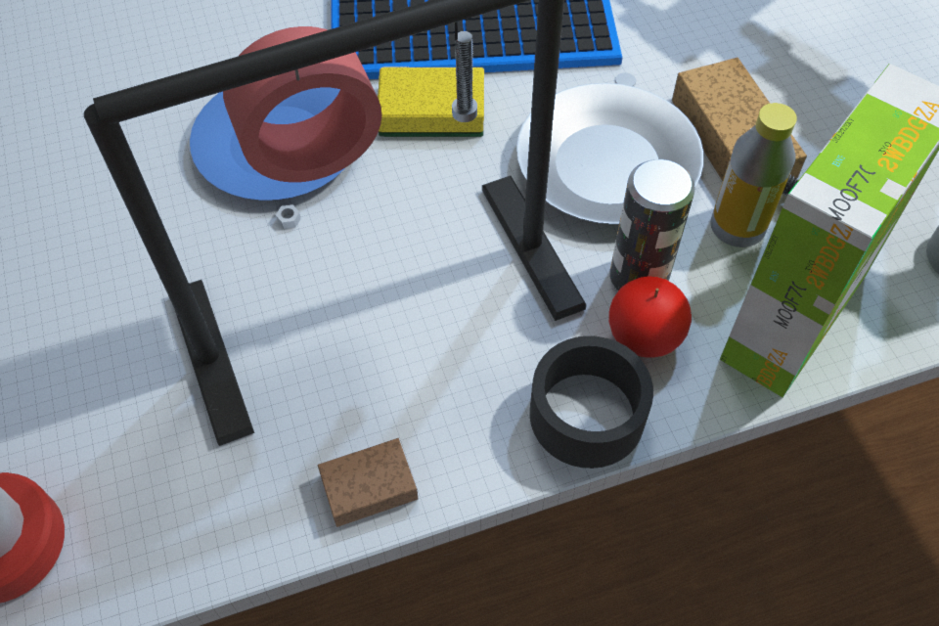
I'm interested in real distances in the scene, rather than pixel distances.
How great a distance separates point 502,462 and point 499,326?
12.9 centimetres

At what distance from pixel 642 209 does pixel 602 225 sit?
0.149 metres

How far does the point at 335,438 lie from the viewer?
81.2 cm

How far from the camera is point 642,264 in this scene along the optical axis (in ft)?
2.734

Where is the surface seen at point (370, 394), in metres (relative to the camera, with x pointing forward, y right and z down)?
(0.833, -0.083, 0.068)

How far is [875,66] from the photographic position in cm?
103.7

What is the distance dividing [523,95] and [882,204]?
0.448 meters

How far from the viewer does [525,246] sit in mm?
900

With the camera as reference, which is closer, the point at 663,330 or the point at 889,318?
the point at 663,330

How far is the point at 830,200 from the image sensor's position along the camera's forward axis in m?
0.658

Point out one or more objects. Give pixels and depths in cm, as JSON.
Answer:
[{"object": "nut", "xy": [290, 221], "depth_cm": 91.9}]

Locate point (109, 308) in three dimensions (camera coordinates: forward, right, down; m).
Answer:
(0.881, -0.319, -0.004)

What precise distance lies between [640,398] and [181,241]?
44.5 cm

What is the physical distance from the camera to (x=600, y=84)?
0.993m

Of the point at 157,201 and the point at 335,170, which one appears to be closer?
the point at 335,170

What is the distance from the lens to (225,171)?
3.119ft

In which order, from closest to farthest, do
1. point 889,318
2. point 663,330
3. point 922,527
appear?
point 663,330
point 889,318
point 922,527

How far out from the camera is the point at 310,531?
0.769m
